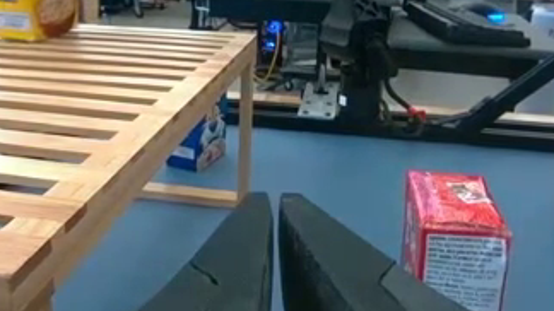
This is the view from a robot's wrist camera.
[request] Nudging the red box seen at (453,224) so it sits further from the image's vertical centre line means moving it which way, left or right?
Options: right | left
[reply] right
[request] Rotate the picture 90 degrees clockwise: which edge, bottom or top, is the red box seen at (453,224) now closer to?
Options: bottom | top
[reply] bottom
